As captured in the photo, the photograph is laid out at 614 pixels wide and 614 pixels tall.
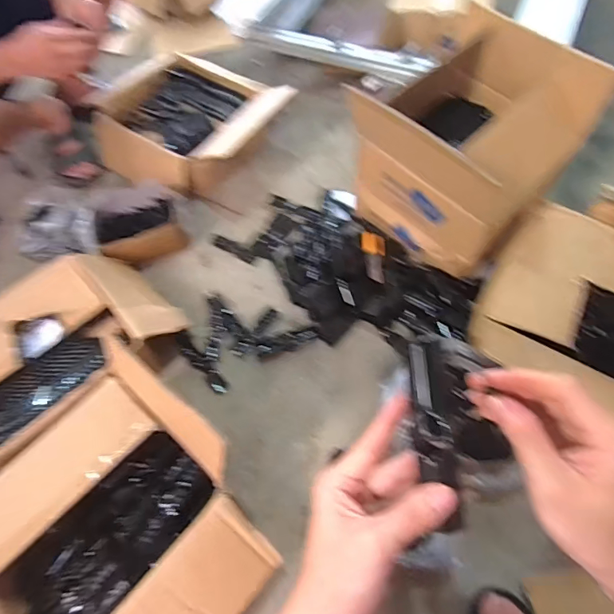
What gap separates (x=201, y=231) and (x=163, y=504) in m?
0.630

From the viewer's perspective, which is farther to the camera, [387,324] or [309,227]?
[309,227]

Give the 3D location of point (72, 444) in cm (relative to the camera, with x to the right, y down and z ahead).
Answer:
(-36.3, 21.0, 69.9)

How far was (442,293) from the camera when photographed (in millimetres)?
949

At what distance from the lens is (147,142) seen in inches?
42.25

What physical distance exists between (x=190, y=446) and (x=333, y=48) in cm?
105.9

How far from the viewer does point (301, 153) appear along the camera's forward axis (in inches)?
46.15

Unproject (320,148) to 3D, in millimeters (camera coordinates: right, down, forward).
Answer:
(34, -423, 1183)

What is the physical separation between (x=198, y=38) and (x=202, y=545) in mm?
1528

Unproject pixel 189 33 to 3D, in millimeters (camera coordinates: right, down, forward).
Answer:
(-402, -935, 1507)

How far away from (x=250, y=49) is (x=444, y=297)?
103.1 cm

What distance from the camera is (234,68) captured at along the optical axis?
1430 millimetres

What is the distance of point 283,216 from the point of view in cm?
109.2

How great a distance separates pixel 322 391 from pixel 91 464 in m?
0.411

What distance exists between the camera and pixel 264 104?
3.454 ft

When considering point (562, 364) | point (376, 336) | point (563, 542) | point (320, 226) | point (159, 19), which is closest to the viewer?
point (563, 542)

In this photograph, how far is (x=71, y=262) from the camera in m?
0.897

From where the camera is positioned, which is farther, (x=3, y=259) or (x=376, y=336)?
(x=3, y=259)

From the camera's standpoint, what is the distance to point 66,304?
87.5 centimetres

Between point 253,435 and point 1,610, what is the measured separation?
1.379 feet

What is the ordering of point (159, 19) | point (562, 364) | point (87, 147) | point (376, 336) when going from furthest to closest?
point (159, 19) > point (87, 147) > point (376, 336) > point (562, 364)

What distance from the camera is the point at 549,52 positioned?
0.729 metres

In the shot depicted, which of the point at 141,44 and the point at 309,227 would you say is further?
the point at 141,44
